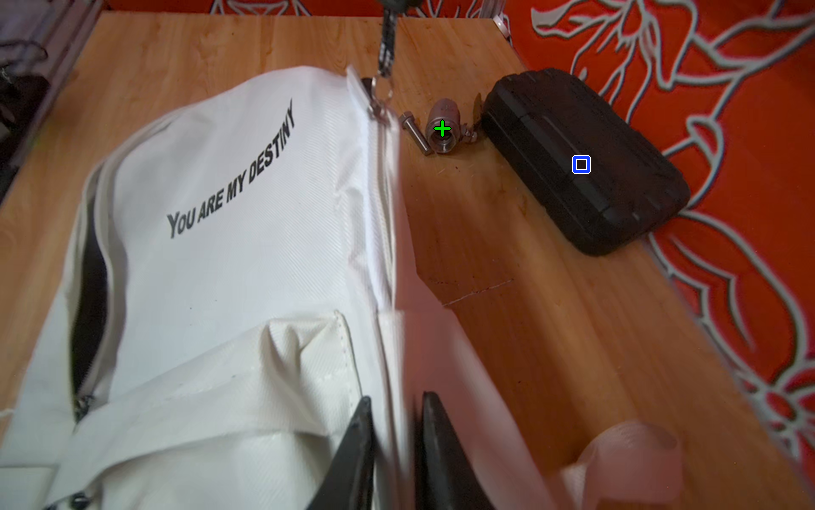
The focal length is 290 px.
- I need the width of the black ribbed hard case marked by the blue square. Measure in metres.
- roughly 0.143 m
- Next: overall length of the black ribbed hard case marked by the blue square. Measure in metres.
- roughly 0.245 m
